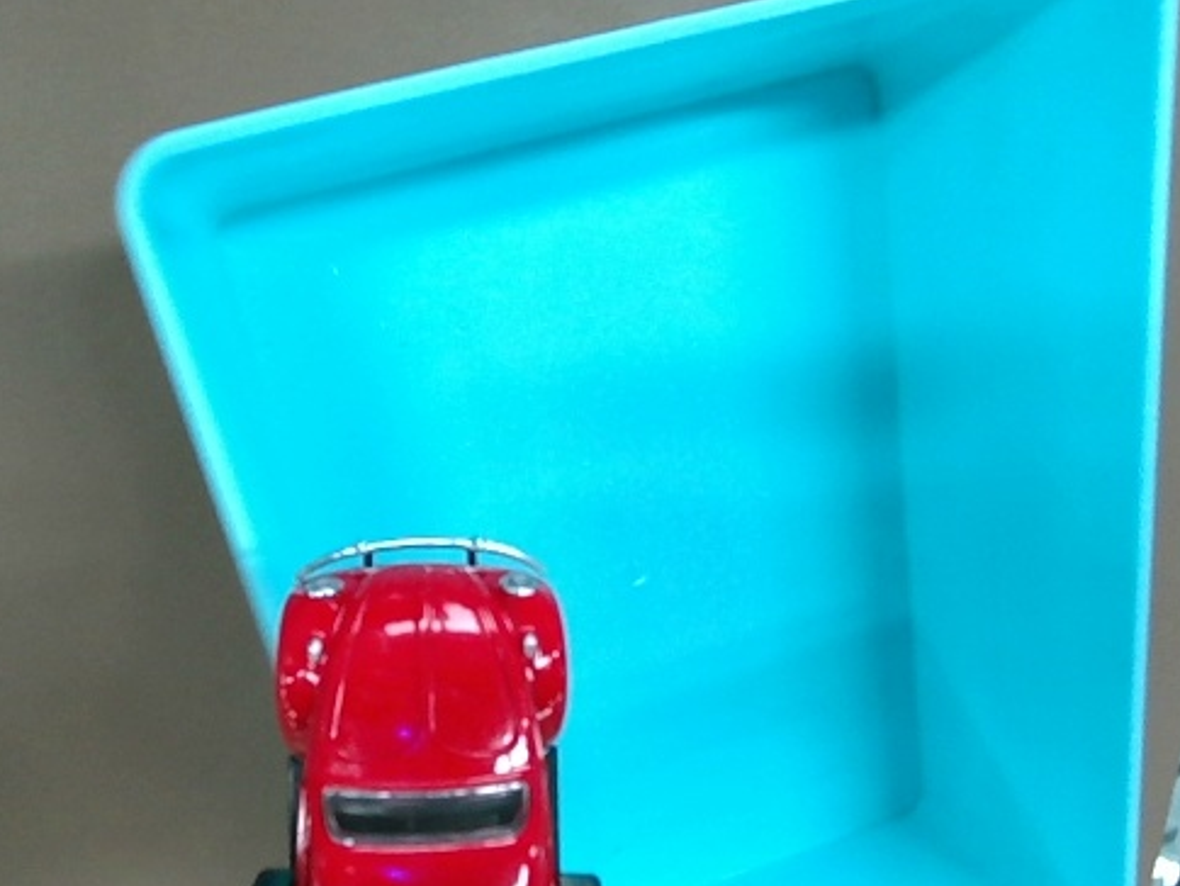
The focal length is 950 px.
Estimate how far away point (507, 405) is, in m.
0.32
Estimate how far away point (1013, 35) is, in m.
0.26
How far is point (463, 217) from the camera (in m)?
0.29
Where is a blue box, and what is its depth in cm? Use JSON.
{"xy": [750, 312], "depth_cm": 32.5}
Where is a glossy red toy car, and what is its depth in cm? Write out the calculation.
Location: (422, 665)
Edge pixels: (293, 851), (555, 851)
Span in the image = 555 - 293 = 262 px
Real span: about 3.7 cm
Distance from the camera = focal length * real span / span in the image = 950 * 3.7 / 262 = 13.4 cm
